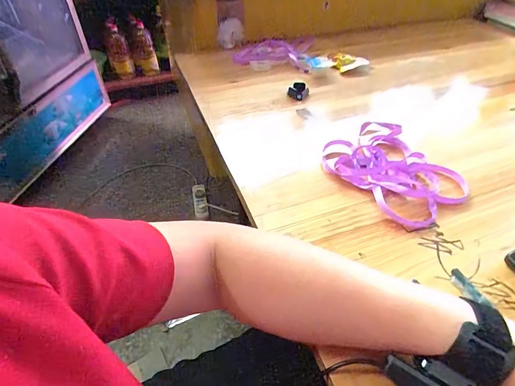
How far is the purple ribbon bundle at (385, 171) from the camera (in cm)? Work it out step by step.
Opposite edges: (325, 144), (435, 223)
True size ~ 18.1 cm
Size in pixels = sqrt((435 - 325)**2 + (223 - 144)**2) = 135 px
Focal length ~ 340 px
Depth = focal length * true size / size in pixels = 340 * 18.1 / 135 = 45.6 cm
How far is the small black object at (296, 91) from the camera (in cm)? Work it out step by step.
Opposite edges: (287, 91), (308, 91)
True size ~ 3.9 cm
Size in pixels = 308 - 287 = 21 px
Depth = focal length * true size / size in pixels = 340 * 3.9 / 21 = 63.1 cm
